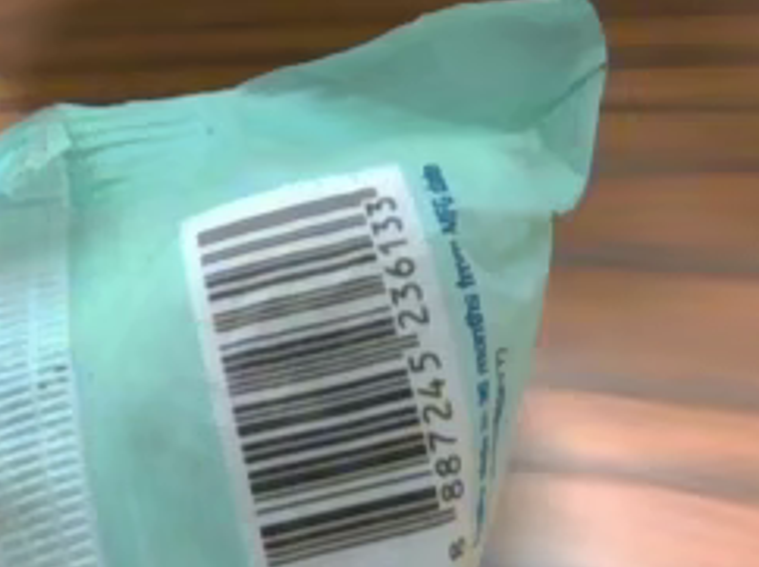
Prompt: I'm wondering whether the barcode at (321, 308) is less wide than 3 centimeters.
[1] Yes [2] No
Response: 1

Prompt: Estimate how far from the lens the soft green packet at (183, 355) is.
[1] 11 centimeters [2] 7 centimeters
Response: 2

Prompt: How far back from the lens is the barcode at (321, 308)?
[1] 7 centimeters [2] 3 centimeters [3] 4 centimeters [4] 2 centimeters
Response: 1

